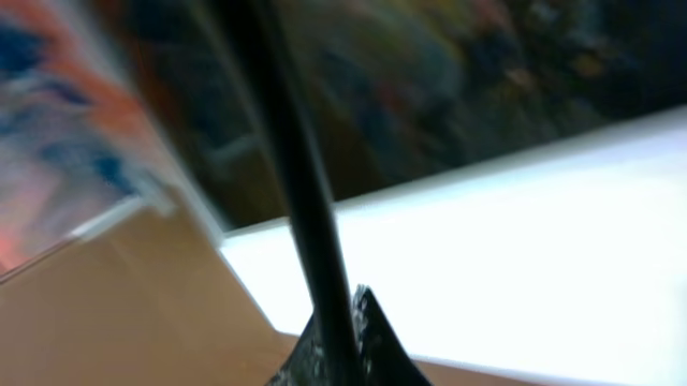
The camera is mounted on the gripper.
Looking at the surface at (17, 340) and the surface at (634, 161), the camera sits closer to the surface at (634, 161).
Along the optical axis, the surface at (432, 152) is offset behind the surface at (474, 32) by 0.3 meters.
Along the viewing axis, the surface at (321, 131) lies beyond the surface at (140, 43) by 0.4 meters.
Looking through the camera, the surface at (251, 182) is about 1.3 meters away.
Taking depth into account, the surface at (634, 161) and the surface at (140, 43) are 1.3 meters apart.
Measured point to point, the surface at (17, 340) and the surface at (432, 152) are 1.6 meters apart.
